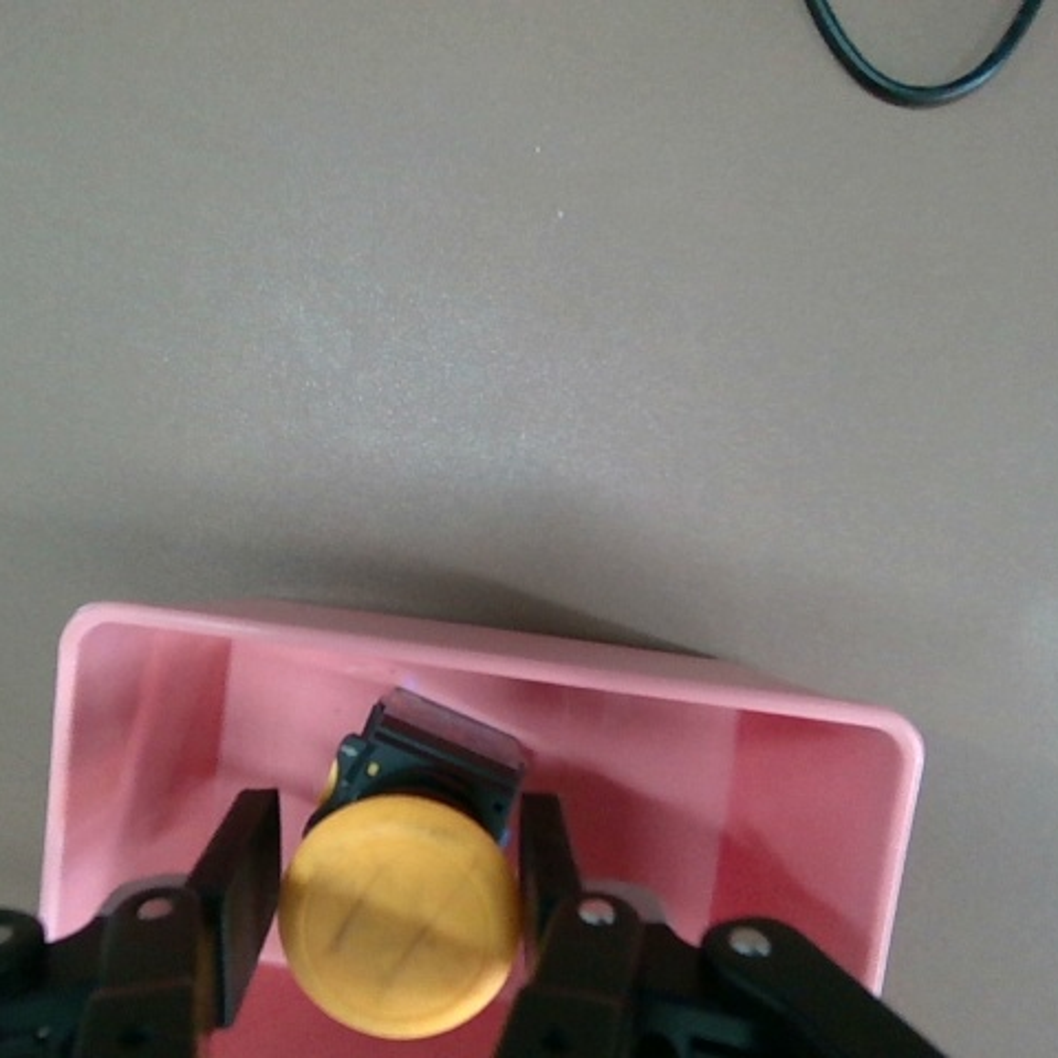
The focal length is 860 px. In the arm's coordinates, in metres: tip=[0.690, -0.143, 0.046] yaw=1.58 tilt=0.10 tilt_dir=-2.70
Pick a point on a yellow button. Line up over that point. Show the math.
Yellow button: pixel (404, 913)
Going straight down, the gripper lands at: (403, 842)
Offset right in the image ≈ 0.003 m
Offset up in the image ≈ 0.002 m
Image right, in the arm's axes = (cos(yaw), sin(yaw)) = (cos(1.58), sin(1.58)) = (-0.009, 1.000)
Image up, in the arm's axes = (-sin(yaw), cos(yaw)) = (-1.000, -0.009)
Move = offset right * image right + offset up * image up = 0.003 * (-0.009, 1.000) + 0.002 * (-1.000, -0.009) = (-0.002, 0.003) m
New position = tip + move = (0.690, -0.143) + (-0.002, 0.003) = (0.688, -0.140) m
Distance to move = sqrt((-0.002)^2 + 0.003^2) = 0.004 m
Lined up before moving (within 0.02 m)? 0.004 < 0.02, so yes
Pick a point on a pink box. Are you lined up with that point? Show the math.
Pink box: pixel (851, 818)
Going straight down, the gripper lands at: (403, 842)
Offset right in the image ≈ 0.083 m
Offset up in the image ≈ 0.006 m
Image right, in the arm's axes = (cos(yaw), sin(yaw)) = (cos(1.58), sin(1.58)) = (-0.009, 1.000)
Image up, in the arm's axes = (-sin(yaw), cos(yaw)) = (-1.000, -0.009)
Move = offset right * image right + offset up * image up = 0.083 * (-0.009, 1.000) + 0.006 * (-1.000, -0.009) = (-0.007, 0.083) m
New position = tip + move = (0.690, -0.143) + (-0.007, 0.083) = (0.683, -0.060) m
Distance to move = sqrt((-0.007)^2 + 0.083^2) = 0.083 m
Lined up (within 0.02 m)? 0.083 >= 0.02, so no
